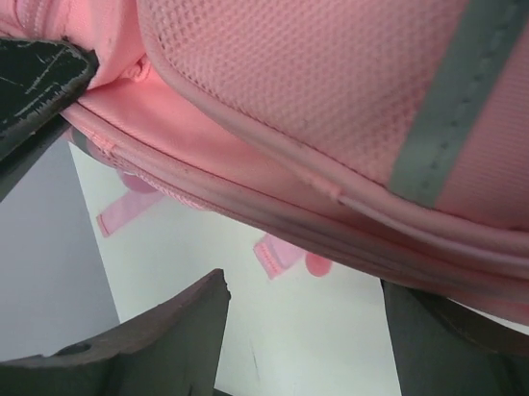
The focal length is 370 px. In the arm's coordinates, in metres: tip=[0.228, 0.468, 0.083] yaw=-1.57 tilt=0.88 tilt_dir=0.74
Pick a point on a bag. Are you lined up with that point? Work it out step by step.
Bag: at (421, 140)
Going straight down, the gripper lands at: (386, 229)
Offset right in the image ≈ 0.058 m
Offset up in the image ≈ 0.054 m
Image right, in the arm's axes = (cos(yaw), sin(yaw)) = (cos(-1.57), sin(-1.57)) = (0.001, -1.000)
Image up, in the arm's axes = (-sin(yaw), cos(yaw)) = (1.000, 0.001)
Move = offset right · image right + offset up · image up = 0.058 · (0.001, -1.000) + 0.054 · (1.000, 0.001) = (0.054, -0.058) m
New position = tip + move = (0.228, 0.468) + (0.054, -0.058) = (0.282, 0.410) m
Distance to move = √(0.054² + (-0.058)²) = 0.079 m
Lined up (within 0.02 m)? 0.079 ≥ 0.02, so no
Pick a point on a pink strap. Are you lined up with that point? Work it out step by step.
Pink strap: at (133, 203)
Going straight down, the gripper lands at: (386, 229)
Offset right in the image ≈ -0.274 m
Offset up in the image ≈ -0.021 m (measured in the arm's xy plane; from this camera angle, the point appears above the landing spot)
Image right, in the arm's axes = (cos(yaw), sin(yaw)) = (cos(-1.57), sin(-1.57)) = (0.001, -1.000)
Image up, in the arm's axes = (-sin(yaw), cos(yaw)) = (1.000, 0.001)
Move = offset right · image right + offset up · image up = -0.274 · (0.001, -1.000) + (-0.021) · (1.000, 0.001) = (-0.021, 0.274) m
New position = tip + move = (0.228, 0.468) + (-0.021, 0.274) = (0.207, 0.742) m
Distance to move = √((-0.021)² + 0.274²) = 0.275 m
Lined up (within 0.02 m)? 0.275 ≥ 0.02, so no
